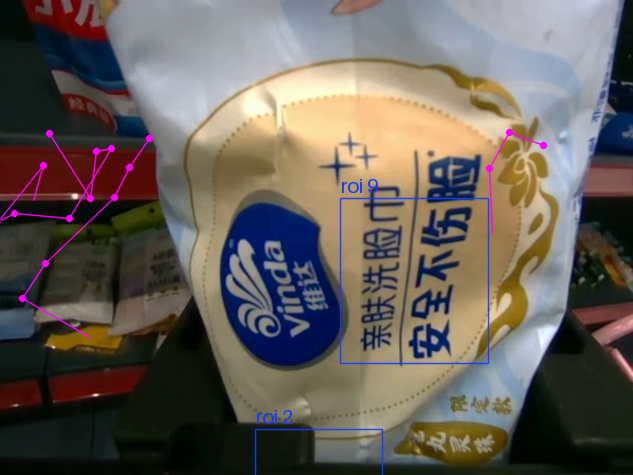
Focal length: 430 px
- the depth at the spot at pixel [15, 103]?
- Approximately 343 millimeters
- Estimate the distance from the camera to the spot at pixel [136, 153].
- Approximately 337 millimeters
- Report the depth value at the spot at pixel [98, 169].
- Approximately 334 millimeters
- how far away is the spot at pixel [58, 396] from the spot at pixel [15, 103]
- Approximately 456 millimeters
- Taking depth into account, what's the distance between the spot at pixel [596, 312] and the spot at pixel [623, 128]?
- Approximately 535 millimeters
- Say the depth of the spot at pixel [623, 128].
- Approximately 502 millimeters
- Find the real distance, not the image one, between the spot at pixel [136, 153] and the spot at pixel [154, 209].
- Approximately 396 millimeters
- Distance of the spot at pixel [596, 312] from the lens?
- Approximately 894 millimeters
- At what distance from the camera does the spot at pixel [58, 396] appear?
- Approximately 625 millimeters
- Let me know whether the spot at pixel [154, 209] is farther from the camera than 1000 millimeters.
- No
